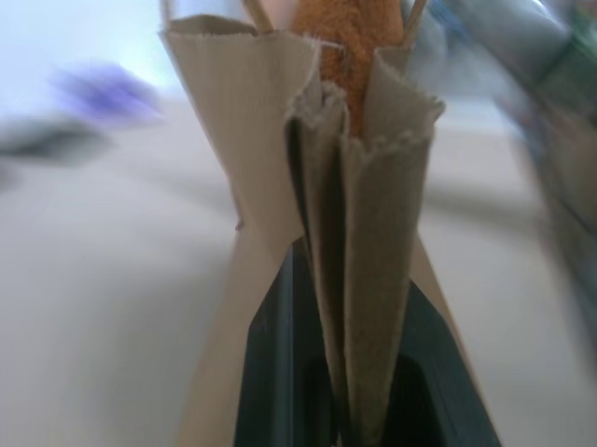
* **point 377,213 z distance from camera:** 5.7 cm
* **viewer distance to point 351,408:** 6.1 cm
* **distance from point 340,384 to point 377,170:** 3.6 cm
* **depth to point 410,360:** 5.9 cm
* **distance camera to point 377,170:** 5.4 cm
